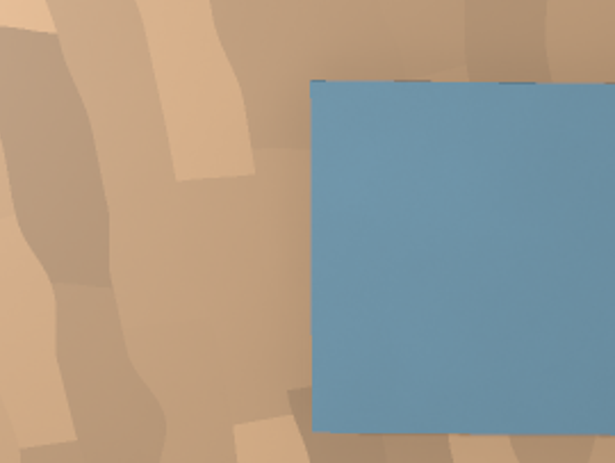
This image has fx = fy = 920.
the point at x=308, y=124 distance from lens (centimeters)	18.1
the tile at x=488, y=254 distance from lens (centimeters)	17.6
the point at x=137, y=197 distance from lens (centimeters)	18.5
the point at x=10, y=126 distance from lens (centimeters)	18.4
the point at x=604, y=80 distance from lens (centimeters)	17.7
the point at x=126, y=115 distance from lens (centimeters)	18.2
